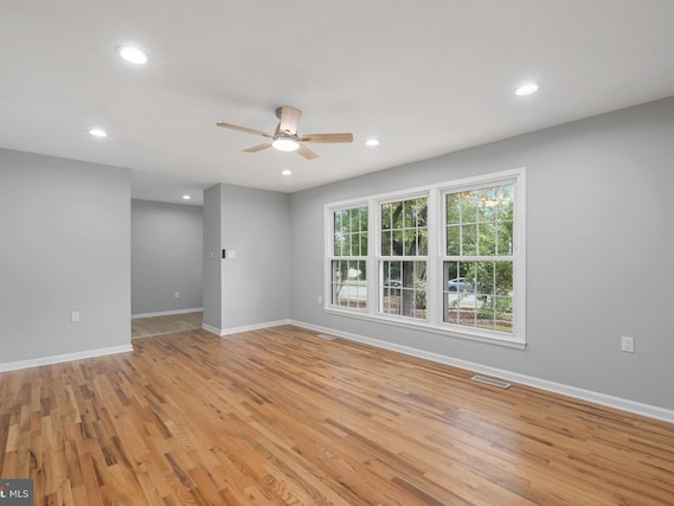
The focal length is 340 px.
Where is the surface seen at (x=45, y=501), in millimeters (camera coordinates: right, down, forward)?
(-1529, 1304, 1744)

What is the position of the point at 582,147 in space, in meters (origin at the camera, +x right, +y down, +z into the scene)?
(2.23, -0.96, 3.12)

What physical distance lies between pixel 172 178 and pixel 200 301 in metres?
3.76

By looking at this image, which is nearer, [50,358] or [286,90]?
[286,90]

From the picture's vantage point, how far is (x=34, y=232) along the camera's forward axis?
4001 mm

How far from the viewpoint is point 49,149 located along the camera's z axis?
389 centimetres

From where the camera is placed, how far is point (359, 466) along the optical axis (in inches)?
82.7

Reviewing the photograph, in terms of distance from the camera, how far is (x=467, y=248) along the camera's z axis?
4.02 metres

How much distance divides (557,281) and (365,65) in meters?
2.64

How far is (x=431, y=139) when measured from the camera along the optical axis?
3603 millimetres

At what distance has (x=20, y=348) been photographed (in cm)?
389

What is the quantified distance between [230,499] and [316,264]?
4332 millimetres

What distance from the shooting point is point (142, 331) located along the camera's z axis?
232 inches

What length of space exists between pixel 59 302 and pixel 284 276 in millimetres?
3382

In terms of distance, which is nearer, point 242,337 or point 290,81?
point 290,81

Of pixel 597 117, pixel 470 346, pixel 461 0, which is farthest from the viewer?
pixel 470 346

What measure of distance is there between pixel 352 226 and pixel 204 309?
10.2 feet

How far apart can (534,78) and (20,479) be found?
4150mm

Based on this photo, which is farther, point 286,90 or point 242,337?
point 242,337

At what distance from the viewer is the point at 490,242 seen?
12.5 ft

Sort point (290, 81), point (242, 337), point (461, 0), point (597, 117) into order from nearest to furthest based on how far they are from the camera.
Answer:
point (461, 0) < point (290, 81) < point (597, 117) < point (242, 337)

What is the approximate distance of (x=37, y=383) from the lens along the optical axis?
11.2 ft

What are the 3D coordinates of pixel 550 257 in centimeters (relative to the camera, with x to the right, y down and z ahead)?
(205, 5, 331)
